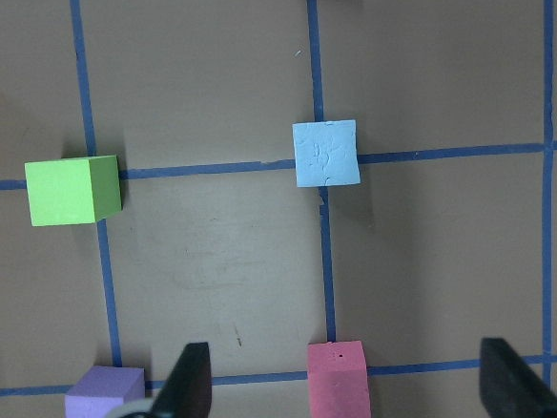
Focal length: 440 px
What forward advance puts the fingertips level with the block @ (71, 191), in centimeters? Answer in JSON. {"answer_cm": 25.3}
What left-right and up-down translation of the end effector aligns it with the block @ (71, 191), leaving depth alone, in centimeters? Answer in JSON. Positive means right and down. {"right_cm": -23.4, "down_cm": -2.8}
